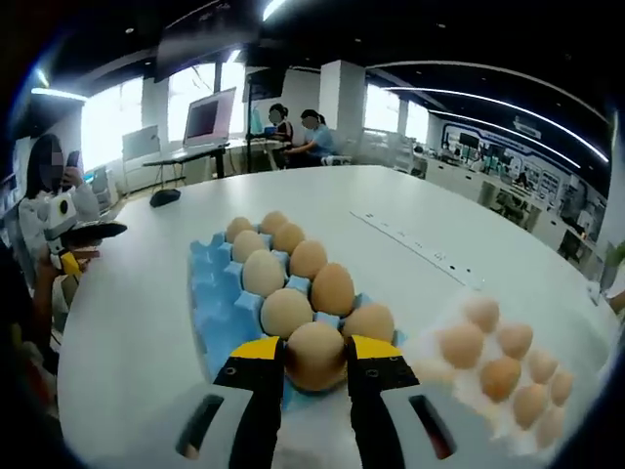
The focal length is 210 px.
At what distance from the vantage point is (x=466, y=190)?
1877 mm

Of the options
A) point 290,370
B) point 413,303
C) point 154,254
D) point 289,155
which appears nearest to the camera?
point 290,370

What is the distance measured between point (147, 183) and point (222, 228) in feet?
15.305

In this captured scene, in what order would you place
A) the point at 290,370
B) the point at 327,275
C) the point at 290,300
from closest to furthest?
the point at 290,370
the point at 290,300
the point at 327,275

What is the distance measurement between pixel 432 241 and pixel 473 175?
2260 mm

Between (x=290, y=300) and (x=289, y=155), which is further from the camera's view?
(x=289, y=155)

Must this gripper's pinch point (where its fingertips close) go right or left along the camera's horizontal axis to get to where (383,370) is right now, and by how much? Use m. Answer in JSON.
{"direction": "right", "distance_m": 0.019}

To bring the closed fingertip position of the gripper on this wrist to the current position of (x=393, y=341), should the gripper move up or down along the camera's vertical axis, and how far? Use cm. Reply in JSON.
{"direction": "down", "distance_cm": 2.4}

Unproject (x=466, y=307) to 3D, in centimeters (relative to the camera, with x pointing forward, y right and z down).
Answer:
(15.4, 14.7, 6.4)

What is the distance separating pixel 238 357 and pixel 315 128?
95.24 inches

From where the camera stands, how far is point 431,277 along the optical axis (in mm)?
257

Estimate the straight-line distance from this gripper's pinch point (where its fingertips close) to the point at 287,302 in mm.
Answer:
36

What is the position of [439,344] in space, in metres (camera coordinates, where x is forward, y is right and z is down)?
(0.125, 0.097, 0.080)

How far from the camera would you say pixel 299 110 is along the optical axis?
4.290 metres

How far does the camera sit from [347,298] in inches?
6.52

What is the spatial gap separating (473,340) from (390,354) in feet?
0.291

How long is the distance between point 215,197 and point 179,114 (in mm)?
4373

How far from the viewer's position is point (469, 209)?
554 millimetres

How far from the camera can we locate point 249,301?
15.7 cm

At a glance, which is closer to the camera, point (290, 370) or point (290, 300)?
point (290, 370)

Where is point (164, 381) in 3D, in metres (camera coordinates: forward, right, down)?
(0.111, -0.133, 0.123)

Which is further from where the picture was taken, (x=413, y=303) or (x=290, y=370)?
(x=413, y=303)

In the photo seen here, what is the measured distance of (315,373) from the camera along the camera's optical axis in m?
0.097

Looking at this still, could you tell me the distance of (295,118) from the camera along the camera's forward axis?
4351 mm

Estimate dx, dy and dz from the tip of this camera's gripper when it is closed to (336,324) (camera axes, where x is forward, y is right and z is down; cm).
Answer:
(2.0, 0.5, 0.8)

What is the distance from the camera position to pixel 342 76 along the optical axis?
3.204 m

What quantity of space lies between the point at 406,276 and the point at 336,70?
462.4cm
